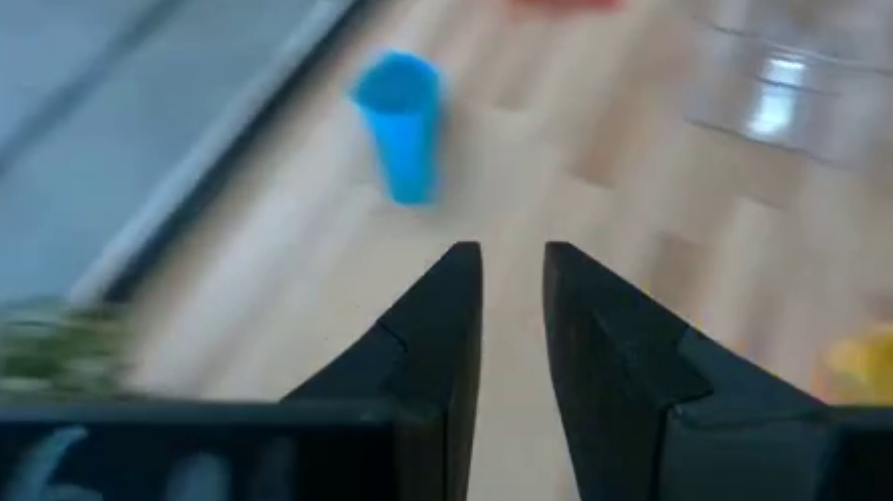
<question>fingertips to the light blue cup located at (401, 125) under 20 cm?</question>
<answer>no</answer>
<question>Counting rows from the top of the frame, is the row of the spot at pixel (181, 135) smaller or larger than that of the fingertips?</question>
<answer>smaller</answer>
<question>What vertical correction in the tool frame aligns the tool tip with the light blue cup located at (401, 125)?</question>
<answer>8.9 cm down</answer>
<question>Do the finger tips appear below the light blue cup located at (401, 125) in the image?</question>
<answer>yes</answer>
